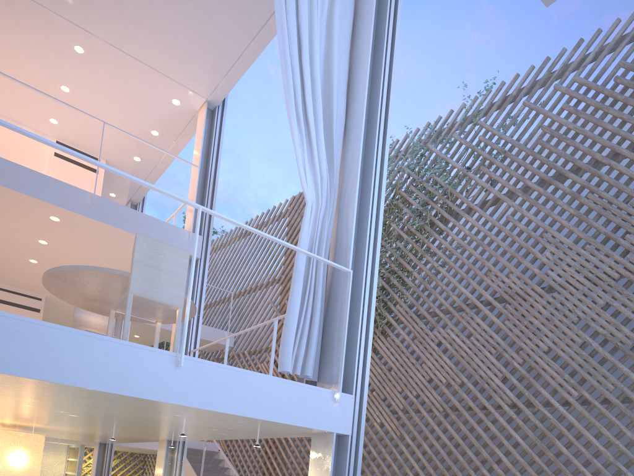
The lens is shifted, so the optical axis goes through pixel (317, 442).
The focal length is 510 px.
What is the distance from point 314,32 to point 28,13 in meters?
2.26

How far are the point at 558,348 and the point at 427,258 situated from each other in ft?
4.52

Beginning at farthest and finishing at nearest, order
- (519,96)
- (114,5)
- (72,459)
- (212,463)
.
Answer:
(72,459) → (212,463) → (519,96) → (114,5)

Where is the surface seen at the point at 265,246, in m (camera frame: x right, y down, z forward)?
(-0.60, -2.27, 5.91)

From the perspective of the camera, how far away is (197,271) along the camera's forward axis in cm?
367

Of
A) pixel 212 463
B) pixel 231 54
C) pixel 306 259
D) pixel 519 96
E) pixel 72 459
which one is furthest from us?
pixel 72 459

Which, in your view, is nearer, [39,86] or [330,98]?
[330,98]

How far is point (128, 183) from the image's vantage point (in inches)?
194

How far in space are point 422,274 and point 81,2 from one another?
3976 mm

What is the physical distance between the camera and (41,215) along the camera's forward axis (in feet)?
10.7

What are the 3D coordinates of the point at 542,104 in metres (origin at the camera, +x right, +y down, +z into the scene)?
(1.58, -2.37, 3.57)

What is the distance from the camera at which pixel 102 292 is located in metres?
2.09

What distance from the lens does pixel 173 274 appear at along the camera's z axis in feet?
5.88

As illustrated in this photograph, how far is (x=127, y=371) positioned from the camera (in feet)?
5.08

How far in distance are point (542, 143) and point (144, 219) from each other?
275cm

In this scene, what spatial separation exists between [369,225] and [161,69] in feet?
8.07

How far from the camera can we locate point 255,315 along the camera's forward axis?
19.2 ft

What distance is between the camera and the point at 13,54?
347 cm

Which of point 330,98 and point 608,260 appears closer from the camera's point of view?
point 330,98

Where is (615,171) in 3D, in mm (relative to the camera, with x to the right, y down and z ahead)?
(2510, -2280, 4280)

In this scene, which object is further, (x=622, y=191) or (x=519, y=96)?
(x=519, y=96)

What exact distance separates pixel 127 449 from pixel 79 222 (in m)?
3.15

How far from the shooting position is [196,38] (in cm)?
321
